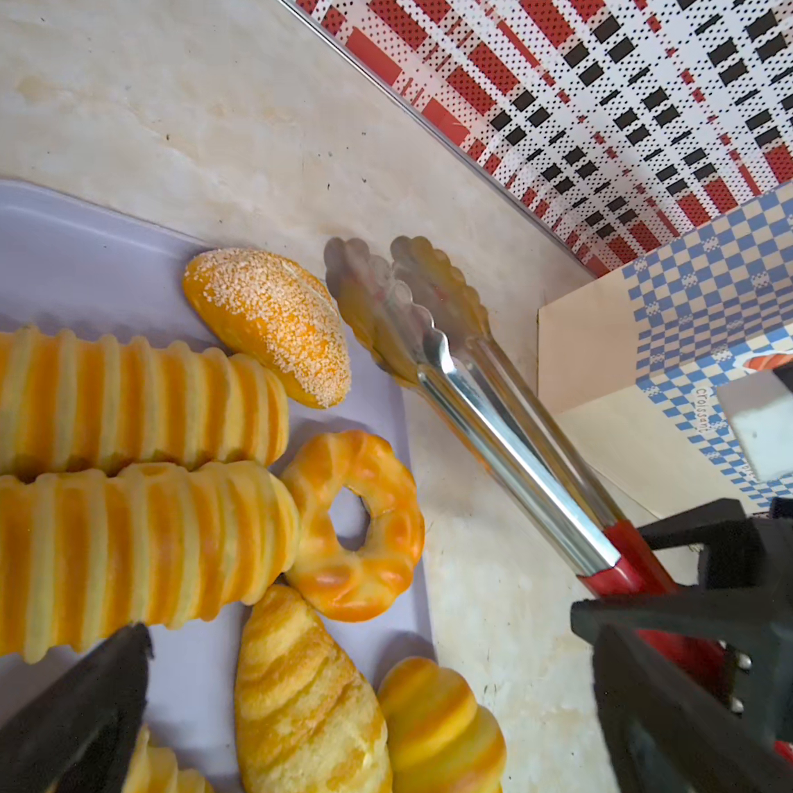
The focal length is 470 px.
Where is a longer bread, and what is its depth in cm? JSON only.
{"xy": [313, 757], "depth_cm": 20.1}
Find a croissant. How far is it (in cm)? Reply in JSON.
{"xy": [26, 569], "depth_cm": 15.3}
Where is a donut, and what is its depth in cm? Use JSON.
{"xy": [350, 583], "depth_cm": 25.7}
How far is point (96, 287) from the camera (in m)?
0.24
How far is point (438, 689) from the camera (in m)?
0.26
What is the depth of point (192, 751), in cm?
20.9
